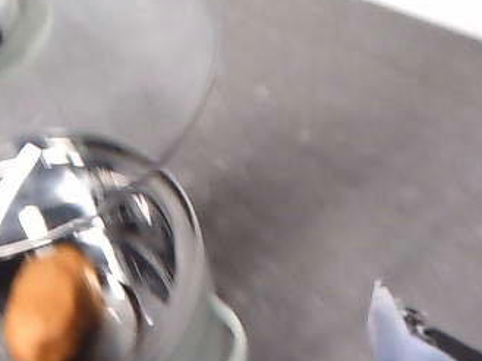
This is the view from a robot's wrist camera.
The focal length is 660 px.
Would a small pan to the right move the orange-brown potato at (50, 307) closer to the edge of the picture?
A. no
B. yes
B. yes
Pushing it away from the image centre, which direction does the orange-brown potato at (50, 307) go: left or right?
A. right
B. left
B. left
